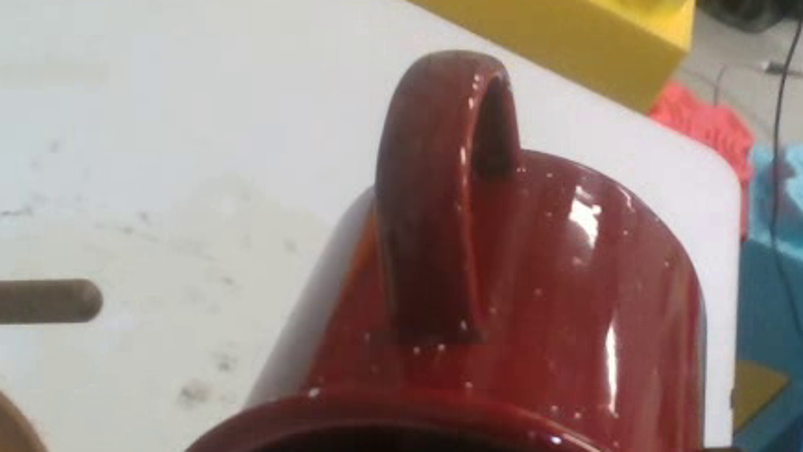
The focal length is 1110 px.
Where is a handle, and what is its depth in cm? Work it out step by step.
Location: (447, 137)
Endpoints: (411, 343), (469, 51)
Span in the image = √((469 - 411)² + (343 - 51)²) = 298 px
Actual span ≈ 4.0 cm
Distance = focal length × actual span / span in the image = 1110 × 4.0 / 298 = 14.9 cm
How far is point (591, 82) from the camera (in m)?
0.97
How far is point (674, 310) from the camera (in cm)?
18.2
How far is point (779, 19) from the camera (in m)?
2.07
